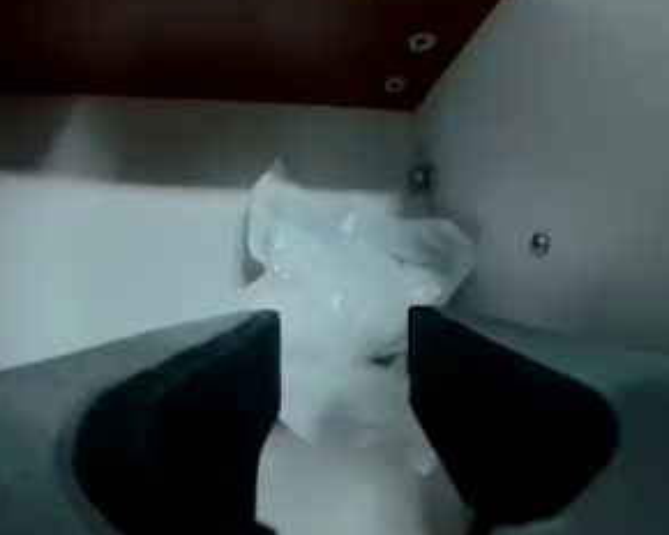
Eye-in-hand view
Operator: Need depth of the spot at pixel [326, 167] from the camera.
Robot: It's roughly 0.17m from the lens.
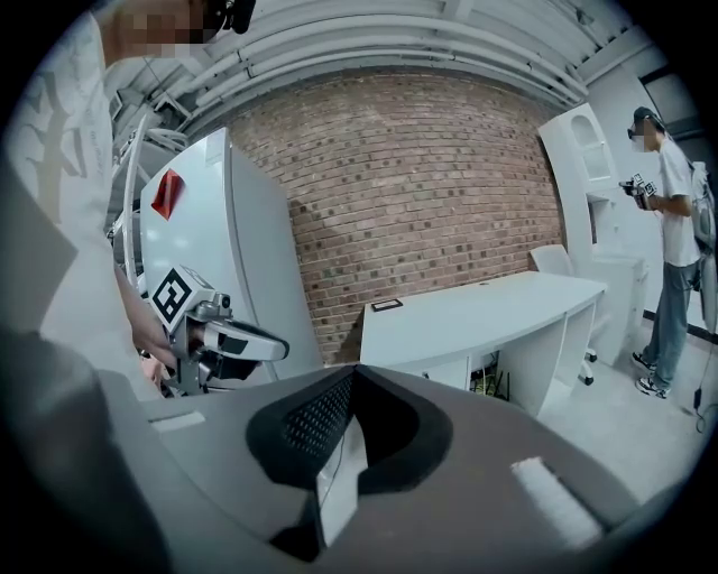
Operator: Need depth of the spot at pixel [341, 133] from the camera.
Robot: It's roughly 0.87m from the lens.
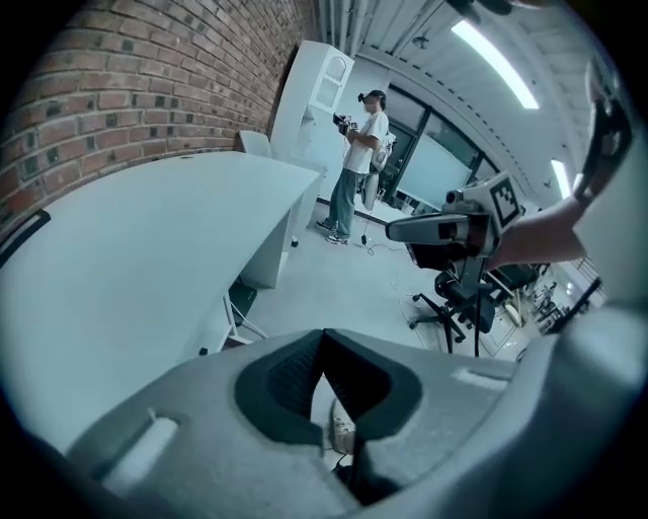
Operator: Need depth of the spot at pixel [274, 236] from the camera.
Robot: It's roughly 0.76m from the lens.
